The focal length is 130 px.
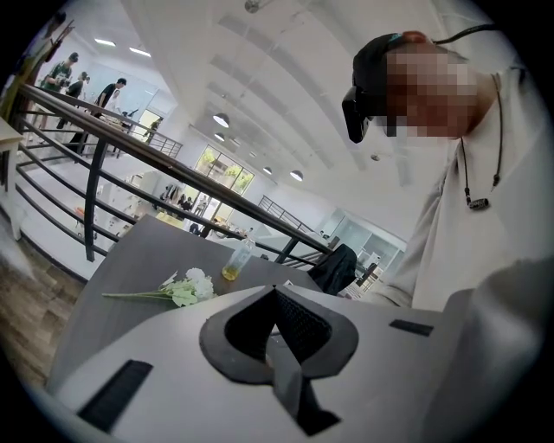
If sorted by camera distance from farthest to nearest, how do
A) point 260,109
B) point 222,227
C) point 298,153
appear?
point 298,153 > point 260,109 > point 222,227

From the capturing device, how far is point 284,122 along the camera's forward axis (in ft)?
12.49

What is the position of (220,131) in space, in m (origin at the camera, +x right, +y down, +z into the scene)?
(-2.578, -4.409, 5.414)

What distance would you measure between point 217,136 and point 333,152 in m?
4.95

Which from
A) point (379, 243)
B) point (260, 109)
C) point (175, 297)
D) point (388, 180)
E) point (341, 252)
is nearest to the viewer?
point (175, 297)

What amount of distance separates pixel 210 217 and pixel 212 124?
16.526 feet

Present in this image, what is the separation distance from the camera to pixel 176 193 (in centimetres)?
596.0

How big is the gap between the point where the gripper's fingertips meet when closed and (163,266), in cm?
45.7

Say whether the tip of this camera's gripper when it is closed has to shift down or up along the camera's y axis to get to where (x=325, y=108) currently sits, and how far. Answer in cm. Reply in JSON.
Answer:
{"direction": "up", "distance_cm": 279.7}

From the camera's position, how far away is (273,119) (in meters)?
3.94

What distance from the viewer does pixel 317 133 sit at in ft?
11.93

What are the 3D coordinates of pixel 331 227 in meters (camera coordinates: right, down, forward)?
(2.602, 0.309, 5.499)

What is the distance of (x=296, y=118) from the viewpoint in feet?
11.35

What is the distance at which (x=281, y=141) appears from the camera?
5.08 m

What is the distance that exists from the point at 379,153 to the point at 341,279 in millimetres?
3464

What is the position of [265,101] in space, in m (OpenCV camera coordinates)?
(-0.232, -3.576, 3.106)

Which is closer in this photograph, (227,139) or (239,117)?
(239,117)

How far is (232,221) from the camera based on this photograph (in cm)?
779.1

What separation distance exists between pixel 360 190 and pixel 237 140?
594.9cm

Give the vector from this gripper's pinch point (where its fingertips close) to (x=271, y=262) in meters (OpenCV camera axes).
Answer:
(-0.020, 0.241, 0.790)

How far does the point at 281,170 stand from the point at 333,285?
7.00 metres

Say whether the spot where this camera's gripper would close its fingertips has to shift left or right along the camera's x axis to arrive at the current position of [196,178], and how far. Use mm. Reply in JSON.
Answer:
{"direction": "left", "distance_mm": 399}

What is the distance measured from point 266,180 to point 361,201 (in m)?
5.50

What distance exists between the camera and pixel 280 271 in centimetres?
85.4

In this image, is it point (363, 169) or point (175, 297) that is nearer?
point (175, 297)

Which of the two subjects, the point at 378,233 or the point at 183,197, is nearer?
the point at 378,233

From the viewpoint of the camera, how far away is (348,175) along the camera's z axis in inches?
174.71
